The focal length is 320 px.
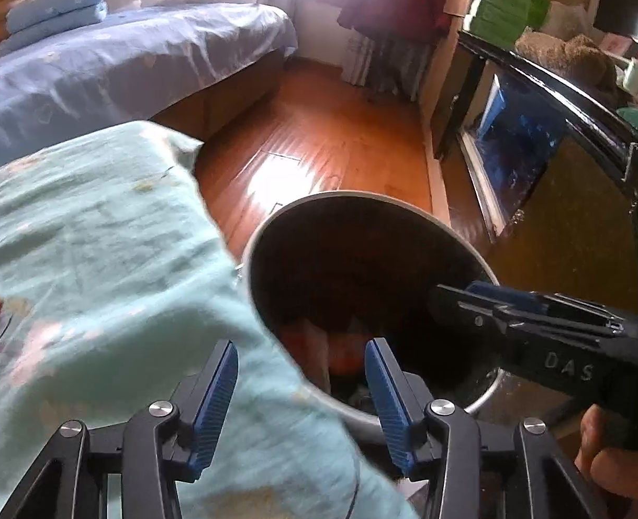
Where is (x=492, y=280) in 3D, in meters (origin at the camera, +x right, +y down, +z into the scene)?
(0.143, 0.017, 0.238)

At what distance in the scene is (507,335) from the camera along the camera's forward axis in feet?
0.36

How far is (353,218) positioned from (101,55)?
23.75 inches

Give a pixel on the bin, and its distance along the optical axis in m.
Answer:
[468,251], 0.259 m

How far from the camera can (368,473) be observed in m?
0.11

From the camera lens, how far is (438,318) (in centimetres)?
16.6

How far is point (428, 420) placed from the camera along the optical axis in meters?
0.07

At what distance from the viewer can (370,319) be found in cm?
34.3

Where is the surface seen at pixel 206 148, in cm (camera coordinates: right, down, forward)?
(-41.9, -42.1, 111.7)

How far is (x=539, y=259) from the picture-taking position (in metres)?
0.40

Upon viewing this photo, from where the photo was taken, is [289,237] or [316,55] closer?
[289,237]

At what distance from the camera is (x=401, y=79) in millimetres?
1934

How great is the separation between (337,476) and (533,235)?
0.47 meters

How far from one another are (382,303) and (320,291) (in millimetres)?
70

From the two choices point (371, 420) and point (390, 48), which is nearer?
point (371, 420)

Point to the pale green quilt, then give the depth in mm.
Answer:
(102, 272), 151 mm

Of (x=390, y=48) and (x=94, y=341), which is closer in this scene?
(x=94, y=341)

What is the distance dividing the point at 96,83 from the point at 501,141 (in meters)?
0.91

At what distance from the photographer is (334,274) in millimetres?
313
